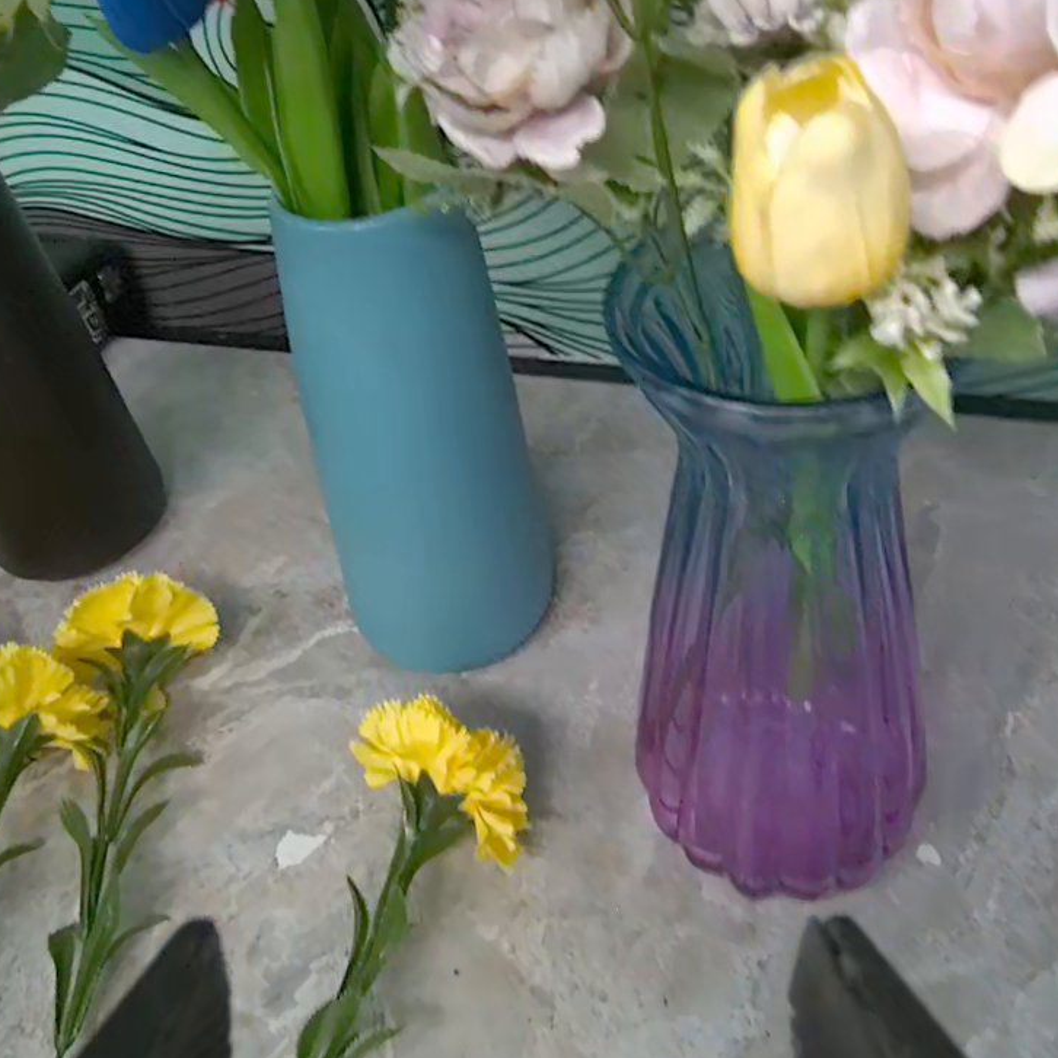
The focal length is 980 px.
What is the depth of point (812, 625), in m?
0.294
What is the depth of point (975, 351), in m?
0.202
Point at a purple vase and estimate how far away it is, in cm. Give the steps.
Pixel: (777, 706)
Endpoints: (655, 580), (908, 563)
Size in the image = sqrt((908 - 655)**2 + (580 - 563)**2) = 254 px
True size ~ 7.8 cm
Distance from the camera = focal length * true size / size in the image = 980 * 7.8 / 254 = 30.1 cm
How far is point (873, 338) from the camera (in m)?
0.208
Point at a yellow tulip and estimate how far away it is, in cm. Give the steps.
Pixel: (815, 214)
Endpoints: (733, 180), (910, 180)
Size in the image = 910 - 733 = 177 px
True size ~ 3.0 cm
Distance from the camera = focal length * true size / size in the image = 980 * 3.0 / 177 = 16.6 cm
